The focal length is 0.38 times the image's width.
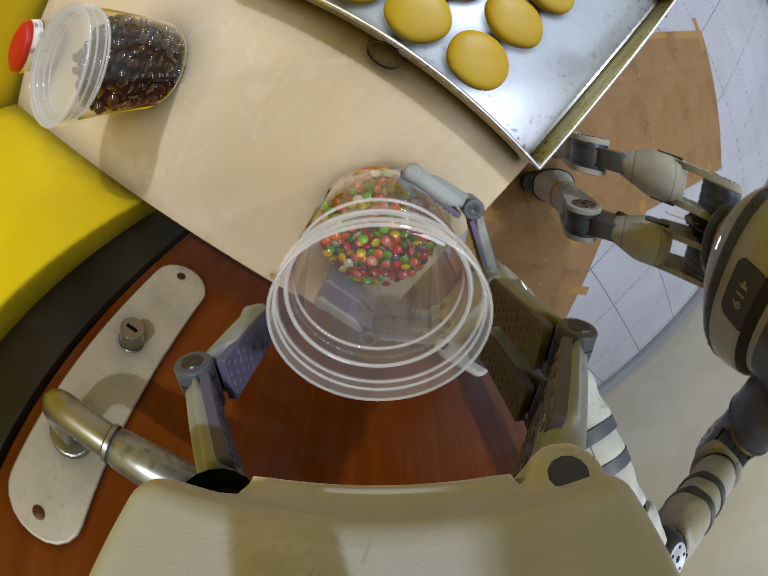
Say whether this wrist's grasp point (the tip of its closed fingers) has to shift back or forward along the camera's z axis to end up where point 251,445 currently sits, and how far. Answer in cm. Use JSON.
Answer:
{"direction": "forward", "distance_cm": 4.9}

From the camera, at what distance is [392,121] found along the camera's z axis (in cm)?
19.5

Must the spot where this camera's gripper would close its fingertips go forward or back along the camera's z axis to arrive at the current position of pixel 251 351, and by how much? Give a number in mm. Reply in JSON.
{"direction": "back", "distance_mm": 21}

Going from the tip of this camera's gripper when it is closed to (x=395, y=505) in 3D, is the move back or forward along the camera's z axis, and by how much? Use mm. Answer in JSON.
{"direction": "back", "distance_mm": 95}

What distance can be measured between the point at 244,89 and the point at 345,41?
85 mm

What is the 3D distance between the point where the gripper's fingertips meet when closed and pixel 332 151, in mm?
151

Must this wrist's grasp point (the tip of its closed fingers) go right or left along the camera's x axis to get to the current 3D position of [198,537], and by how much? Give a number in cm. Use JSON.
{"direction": "left", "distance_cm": 2.1}

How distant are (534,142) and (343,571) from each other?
26.4 centimetres

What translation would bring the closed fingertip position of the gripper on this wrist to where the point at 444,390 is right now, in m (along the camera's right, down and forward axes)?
(0.087, 0.126, 0.262)

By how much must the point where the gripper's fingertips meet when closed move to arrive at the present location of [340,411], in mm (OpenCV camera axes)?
(-39, 97, 128)

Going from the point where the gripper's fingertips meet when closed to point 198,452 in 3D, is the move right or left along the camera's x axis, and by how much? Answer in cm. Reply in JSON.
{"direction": "left", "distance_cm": 4.4}

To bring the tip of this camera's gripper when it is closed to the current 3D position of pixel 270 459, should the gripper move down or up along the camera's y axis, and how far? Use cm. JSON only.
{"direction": "down", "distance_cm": 10.7}

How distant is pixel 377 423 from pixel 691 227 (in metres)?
0.713

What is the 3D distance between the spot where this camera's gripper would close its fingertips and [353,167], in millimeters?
143

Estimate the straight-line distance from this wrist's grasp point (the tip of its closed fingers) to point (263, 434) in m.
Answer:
0.143

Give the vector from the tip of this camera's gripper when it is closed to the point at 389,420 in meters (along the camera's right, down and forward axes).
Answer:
(0.008, 0.120, 0.157)

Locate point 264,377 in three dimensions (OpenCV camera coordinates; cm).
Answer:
(-10.3, 7.7, 23.0)

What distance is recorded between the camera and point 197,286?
0.783 ft

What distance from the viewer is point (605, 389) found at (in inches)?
63.96

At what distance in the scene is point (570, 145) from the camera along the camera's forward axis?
0.588 metres
